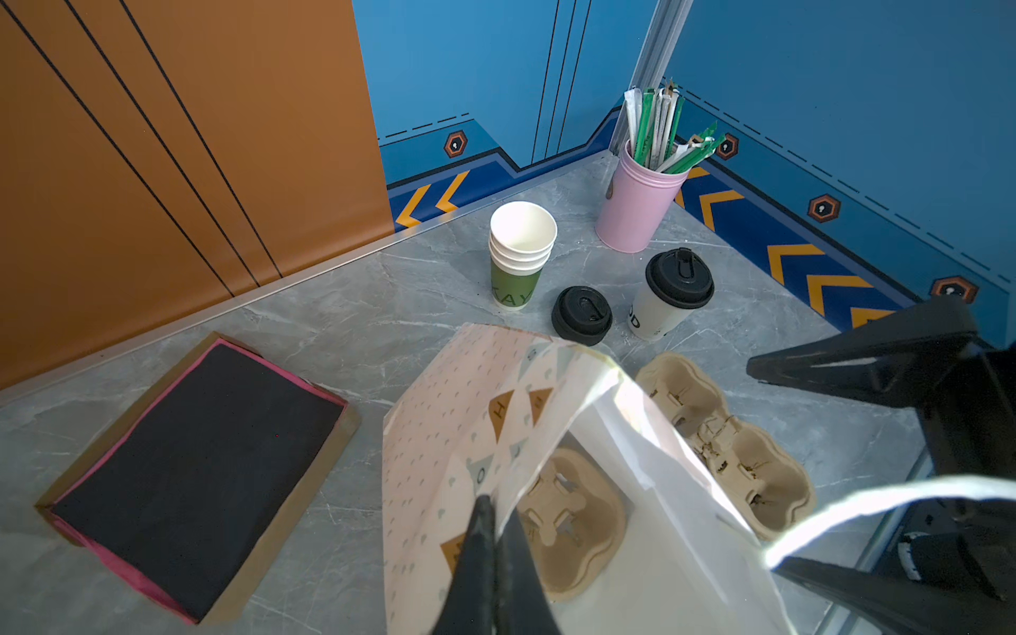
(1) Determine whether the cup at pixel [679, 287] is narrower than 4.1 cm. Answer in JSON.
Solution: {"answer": false}
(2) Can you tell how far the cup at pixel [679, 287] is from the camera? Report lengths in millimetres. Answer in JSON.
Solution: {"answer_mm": 462}
